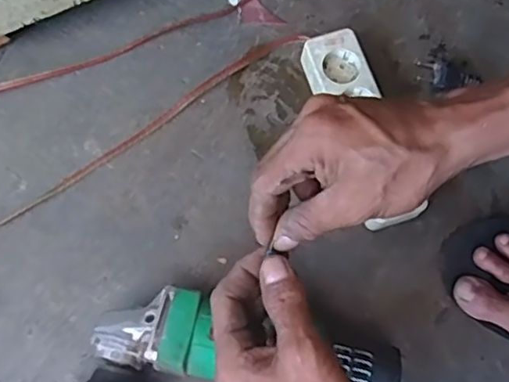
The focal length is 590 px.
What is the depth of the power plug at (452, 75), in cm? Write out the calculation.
Opposite edges: (415, 63), (482, 82)
Physical size ~ 7.2 cm
Size in pixels = sqrt((482 - 415)**2 + (82 - 63)**2) = 70 px
Depth = focal length * physical size / size in pixels = 590 * 7.2 / 70 = 60.7 cm
